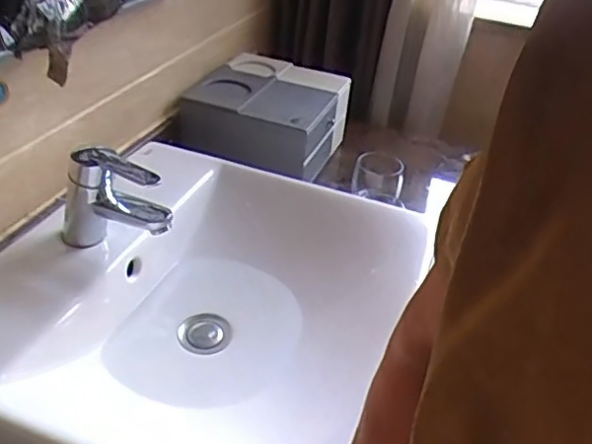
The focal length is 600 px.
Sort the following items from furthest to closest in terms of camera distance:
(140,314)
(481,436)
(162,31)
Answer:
(162,31)
(140,314)
(481,436)

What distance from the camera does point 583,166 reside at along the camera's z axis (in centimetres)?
20.2

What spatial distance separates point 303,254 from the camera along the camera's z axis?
713 mm

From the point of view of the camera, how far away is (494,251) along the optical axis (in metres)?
0.231

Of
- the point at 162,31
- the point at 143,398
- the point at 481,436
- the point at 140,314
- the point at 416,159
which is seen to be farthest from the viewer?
the point at 416,159

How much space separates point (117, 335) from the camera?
60.8 cm

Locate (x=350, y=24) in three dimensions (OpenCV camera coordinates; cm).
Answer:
(9.6, -34.9, 105.2)

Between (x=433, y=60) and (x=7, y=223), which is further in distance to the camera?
(x=433, y=60)

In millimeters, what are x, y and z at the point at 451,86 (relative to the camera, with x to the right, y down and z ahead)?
(291, -254, 1119)

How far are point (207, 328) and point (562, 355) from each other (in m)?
0.510

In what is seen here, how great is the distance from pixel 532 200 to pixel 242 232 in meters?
0.522

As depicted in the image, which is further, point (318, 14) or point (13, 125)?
point (318, 14)

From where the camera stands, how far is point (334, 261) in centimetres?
70.5

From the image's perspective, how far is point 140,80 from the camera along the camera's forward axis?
2.504ft

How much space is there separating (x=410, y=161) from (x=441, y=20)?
0.251 metres

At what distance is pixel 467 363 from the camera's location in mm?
233

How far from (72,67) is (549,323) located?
0.540 meters

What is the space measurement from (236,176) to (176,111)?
0.180 metres

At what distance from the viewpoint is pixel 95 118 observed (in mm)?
725

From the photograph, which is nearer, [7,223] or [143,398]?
[143,398]

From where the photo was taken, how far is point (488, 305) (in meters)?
0.229

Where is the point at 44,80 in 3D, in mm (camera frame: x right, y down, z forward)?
(-253, -143, 598)

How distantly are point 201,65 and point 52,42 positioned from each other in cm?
34.3
